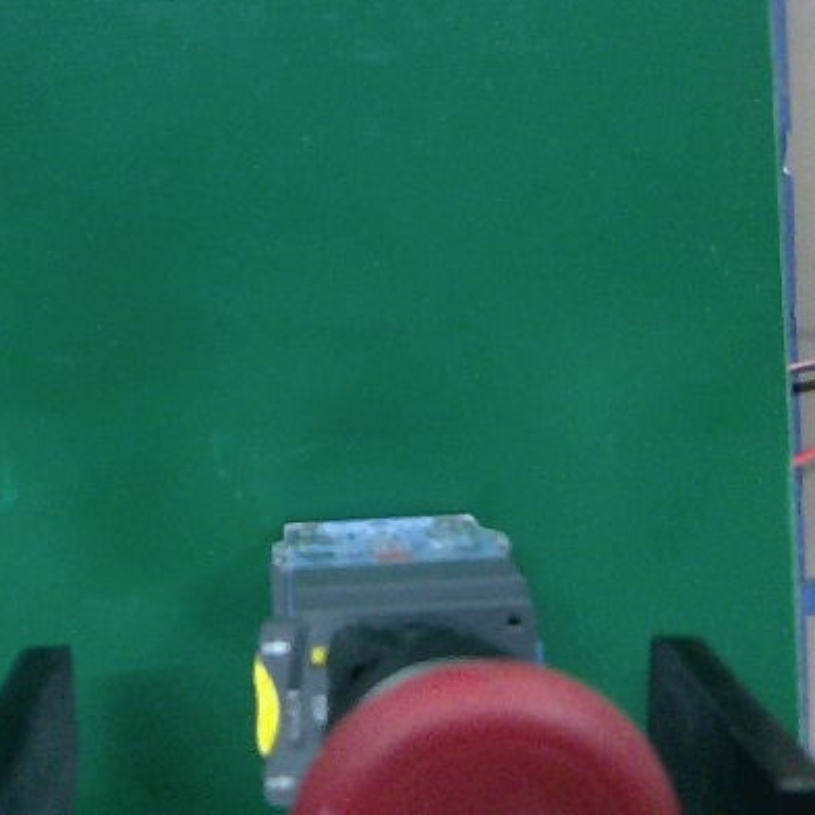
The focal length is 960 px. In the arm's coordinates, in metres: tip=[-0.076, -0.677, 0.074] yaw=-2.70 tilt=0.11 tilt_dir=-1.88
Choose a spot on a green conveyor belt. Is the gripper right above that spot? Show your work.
Green conveyor belt: at (301, 235)
Where the gripper would land: (355, 664)
Offset right in the picture ~ -0.007 m
Offset up in the picture ~ 0.071 m
Picture right, in the arm's axes = (cos(yaw), sin(yaw)) = (cos(-2.70), sin(-2.70)) = (-0.904, -0.427)
Picture up, in the arm's axes = (-sin(yaw), cos(yaw)) = (0.427, -0.904)
Move = offset right * picture right + offset up * picture up = -0.007 * (-0.904, -0.427) + 0.071 * (0.427, -0.904) = (0.037, -0.061) m
New position = tip + move = (-0.076, -0.677) + (0.037, -0.061) = (-0.039, -0.738) m
Length of the move = sqrt(0.037**2 + (-0.061)**2) = 0.071 m
Lined up (within 0.02 m)? 0.071 >= 0.02, so no
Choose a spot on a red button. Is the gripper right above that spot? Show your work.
Red button: at (486, 760)
Where the gripper would land: (355, 664)
Offset right in the picture ~ 0.008 m
Offset up in the picture ~ 0.007 m (as if seen from straight overhead; perspective puts the point's pixel below the landing spot)
Picture right, in the arm's axes = (cos(yaw), sin(yaw)) = (cos(-2.70), sin(-2.70)) = (-0.904, -0.427)
Picture up, in the arm's axes = (-sin(yaw), cos(yaw)) = (0.427, -0.904)
Move = offset right * picture right + offset up * picture up = 0.008 * (-0.904, -0.427) + 0.007 * (0.427, -0.904) = (-0.004, -0.010) m
New position = tip + move = (-0.076, -0.677) + (-0.004, -0.010) = (-0.080, -0.687) m
Length of the move = sqrt((-0.004)**2 + (-0.010)**2) = 0.011 m
Lined up (within 0.02 m)? 0.011 < 0.02, so yes
